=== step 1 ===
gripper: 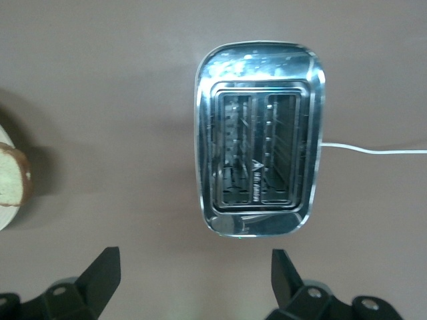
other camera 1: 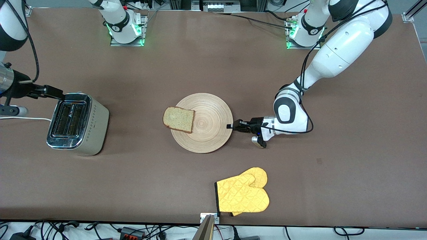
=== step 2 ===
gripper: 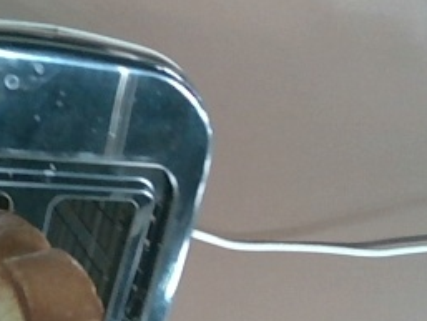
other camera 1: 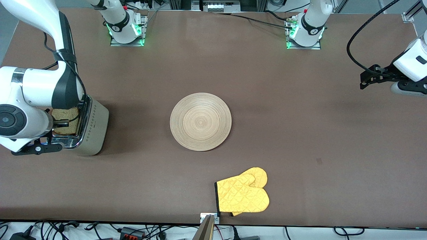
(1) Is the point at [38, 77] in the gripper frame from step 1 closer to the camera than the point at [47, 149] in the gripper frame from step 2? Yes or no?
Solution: no
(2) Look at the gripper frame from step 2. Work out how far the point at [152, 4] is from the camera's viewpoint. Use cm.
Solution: ~42.8 cm
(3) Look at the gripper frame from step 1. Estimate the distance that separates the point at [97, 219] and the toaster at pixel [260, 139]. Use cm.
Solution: ~41.3 cm
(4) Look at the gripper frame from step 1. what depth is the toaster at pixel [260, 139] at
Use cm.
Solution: ~31.8 cm
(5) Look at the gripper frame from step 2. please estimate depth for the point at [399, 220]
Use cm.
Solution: ~65.2 cm
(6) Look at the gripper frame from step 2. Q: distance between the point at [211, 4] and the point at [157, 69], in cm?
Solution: ~22.4 cm
